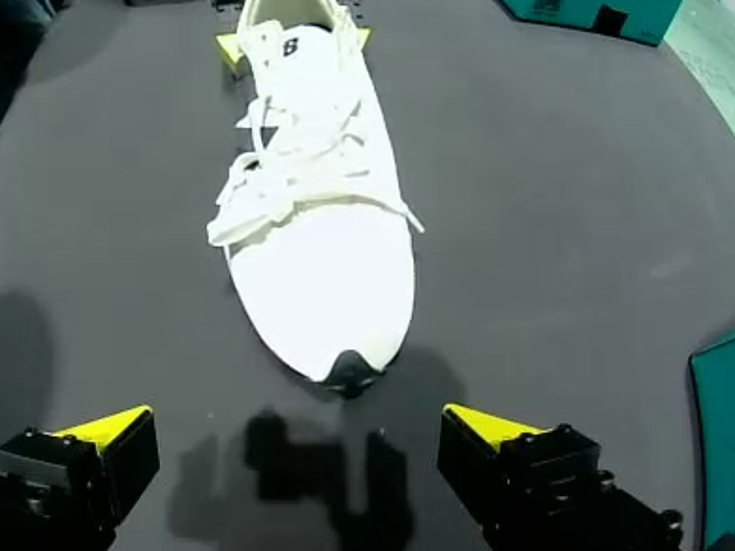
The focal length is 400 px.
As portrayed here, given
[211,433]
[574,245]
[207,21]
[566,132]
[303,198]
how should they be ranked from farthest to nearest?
[207,21]
[566,132]
[574,245]
[211,433]
[303,198]

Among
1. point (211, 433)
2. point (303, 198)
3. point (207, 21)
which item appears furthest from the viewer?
point (207, 21)

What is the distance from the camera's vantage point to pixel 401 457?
0.210 m

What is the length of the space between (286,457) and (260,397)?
39mm

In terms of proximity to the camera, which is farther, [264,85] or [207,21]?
[207,21]

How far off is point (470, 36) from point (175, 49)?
1.011 feet

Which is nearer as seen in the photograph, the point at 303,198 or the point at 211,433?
the point at 303,198

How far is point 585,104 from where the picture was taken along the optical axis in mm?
335

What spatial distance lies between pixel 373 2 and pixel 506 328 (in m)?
0.367

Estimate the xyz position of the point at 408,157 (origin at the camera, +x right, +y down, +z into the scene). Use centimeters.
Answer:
(3.2, -8.7, 28.7)

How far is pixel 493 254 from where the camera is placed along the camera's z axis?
26.2cm

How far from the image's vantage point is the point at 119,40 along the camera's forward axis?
1.099 feet

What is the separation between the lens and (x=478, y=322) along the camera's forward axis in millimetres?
244

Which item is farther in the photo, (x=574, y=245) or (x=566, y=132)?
(x=566, y=132)

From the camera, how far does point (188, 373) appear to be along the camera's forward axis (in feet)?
0.710

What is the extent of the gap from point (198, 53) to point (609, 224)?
40.6 centimetres

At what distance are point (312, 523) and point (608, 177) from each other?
348 mm

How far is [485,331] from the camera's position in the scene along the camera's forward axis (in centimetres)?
24.2

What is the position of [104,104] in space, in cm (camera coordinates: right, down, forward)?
(-24.4, -16.7, 29.4)

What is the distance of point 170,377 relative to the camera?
0.214m

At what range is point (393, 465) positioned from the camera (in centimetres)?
20.8

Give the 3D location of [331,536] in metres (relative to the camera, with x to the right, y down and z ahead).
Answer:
(-0.014, 0.147, 0.189)

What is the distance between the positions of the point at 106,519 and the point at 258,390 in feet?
0.507
